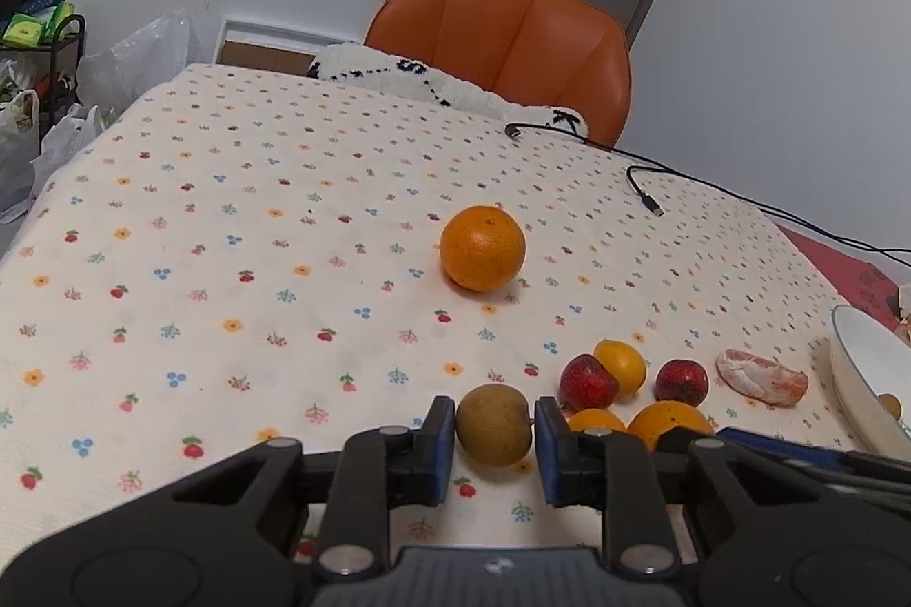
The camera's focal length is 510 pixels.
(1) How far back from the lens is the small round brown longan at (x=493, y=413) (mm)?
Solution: 149 millimetres
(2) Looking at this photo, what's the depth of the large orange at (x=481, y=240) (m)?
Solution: 0.237 metres
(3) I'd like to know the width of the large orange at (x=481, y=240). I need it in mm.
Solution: 41 millimetres
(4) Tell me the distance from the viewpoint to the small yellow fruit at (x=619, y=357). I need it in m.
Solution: 0.224 metres
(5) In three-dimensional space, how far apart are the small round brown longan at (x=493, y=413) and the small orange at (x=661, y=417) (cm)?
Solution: 6.8 centimetres
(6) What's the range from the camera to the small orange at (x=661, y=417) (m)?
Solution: 0.178 metres
